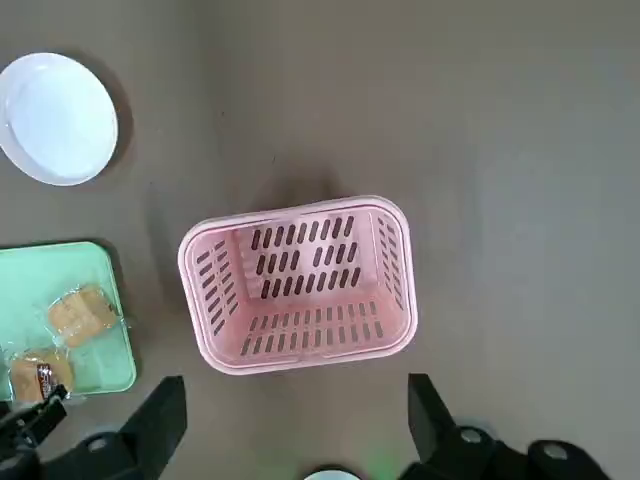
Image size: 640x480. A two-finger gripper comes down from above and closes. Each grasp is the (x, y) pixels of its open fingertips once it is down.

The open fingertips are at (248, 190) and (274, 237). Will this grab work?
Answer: Yes

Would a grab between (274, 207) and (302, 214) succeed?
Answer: No

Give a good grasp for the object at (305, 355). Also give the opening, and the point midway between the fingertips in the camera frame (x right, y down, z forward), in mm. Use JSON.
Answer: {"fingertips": [[286, 196], [290, 224]], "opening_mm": 34, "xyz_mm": [-40, -38, 470]}

